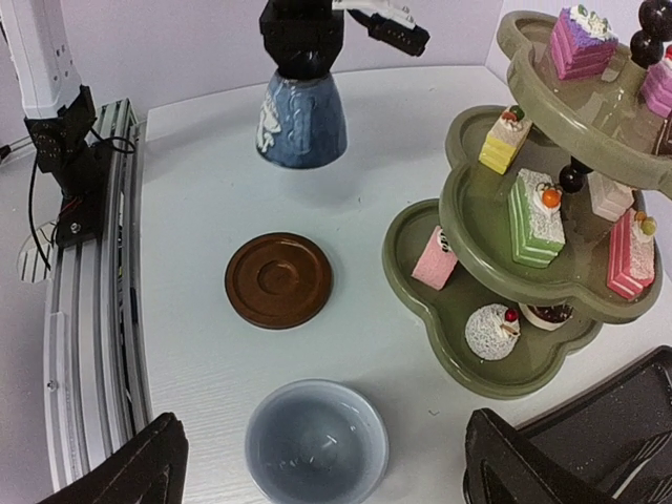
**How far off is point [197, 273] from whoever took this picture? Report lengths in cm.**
37.4 cm, roughly.

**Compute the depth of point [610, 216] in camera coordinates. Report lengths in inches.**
Its depth is about 10.0 in.

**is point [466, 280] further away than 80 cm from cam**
No.

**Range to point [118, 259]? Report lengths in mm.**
Estimated at 378 mm.

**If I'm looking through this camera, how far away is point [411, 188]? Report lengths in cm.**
Maybe 45.3 cm.

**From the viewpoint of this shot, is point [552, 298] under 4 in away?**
No.

